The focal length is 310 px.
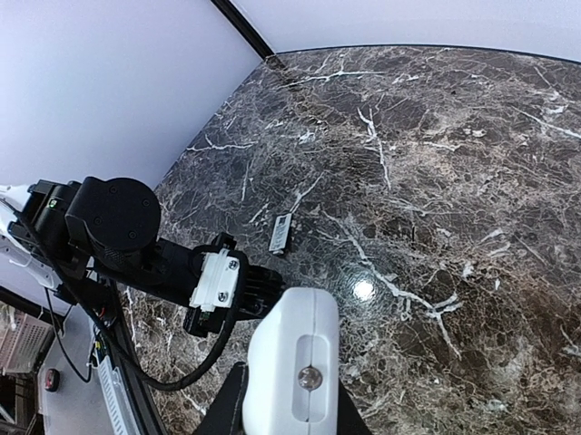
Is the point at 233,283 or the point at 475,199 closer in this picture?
the point at 233,283

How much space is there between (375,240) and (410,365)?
0.134m

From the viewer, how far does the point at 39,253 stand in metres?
0.223

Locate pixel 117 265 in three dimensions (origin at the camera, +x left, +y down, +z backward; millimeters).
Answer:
(129, 37, -219)

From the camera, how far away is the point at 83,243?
0.213 meters

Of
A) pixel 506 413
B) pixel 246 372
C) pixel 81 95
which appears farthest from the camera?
pixel 81 95

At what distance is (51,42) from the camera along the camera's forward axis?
508mm

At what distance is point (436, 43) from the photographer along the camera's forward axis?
0.440m

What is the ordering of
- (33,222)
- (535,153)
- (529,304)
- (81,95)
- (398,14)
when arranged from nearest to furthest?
(529,304) < (33,222) < (535,153) < (398,14) < (81,95)

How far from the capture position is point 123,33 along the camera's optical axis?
60.3 centimetres

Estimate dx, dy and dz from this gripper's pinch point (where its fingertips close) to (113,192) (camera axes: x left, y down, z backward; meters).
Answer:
(0.121, -0.070, -0.107)

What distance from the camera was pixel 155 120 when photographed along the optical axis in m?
0.733

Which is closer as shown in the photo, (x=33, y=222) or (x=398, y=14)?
(x=33, y=222)

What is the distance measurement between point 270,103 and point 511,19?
477mm

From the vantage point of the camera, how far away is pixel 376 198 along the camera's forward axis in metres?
0.342

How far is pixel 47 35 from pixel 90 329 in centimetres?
70.2

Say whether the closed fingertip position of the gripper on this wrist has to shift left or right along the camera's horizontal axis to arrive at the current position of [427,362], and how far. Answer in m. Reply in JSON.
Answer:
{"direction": "right", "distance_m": 0.121}

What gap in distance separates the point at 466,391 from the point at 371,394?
0.199m

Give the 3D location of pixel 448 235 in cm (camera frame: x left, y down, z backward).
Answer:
(-15.9, 1.6, -26.8)

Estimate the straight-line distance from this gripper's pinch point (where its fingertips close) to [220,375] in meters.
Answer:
0.291

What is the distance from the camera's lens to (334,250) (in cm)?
34.0

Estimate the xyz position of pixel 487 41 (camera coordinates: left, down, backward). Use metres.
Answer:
(-0.321, -0.278, -0.359)

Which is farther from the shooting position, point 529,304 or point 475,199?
point 475,199

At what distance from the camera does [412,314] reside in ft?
0.829

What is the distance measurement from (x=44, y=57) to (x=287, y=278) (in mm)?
733

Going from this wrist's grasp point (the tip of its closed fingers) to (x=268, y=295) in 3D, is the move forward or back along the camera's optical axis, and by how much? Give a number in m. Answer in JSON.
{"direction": "forward", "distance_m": 0.131}

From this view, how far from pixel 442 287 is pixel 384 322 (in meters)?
0.062
